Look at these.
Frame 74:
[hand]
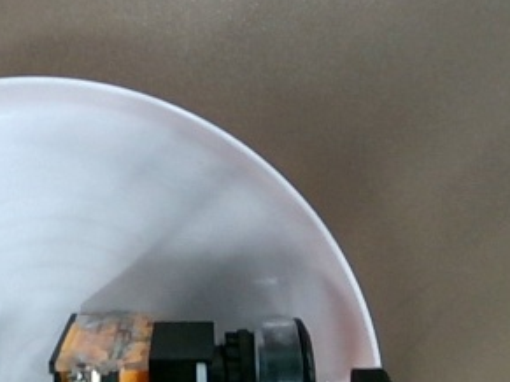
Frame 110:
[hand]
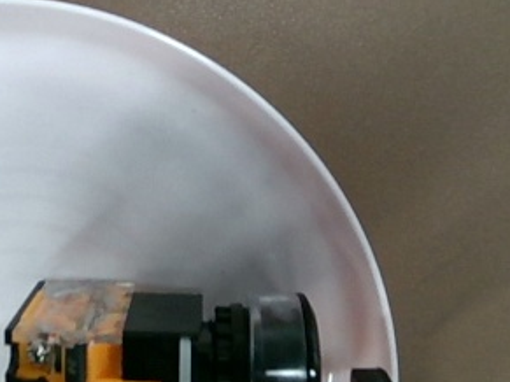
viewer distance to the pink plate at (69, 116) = 6.5 inches
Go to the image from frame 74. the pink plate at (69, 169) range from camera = 7.5 inches
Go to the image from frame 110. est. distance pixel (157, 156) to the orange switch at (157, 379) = 2.1 inches
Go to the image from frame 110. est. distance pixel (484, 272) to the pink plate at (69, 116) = 4.5 inches
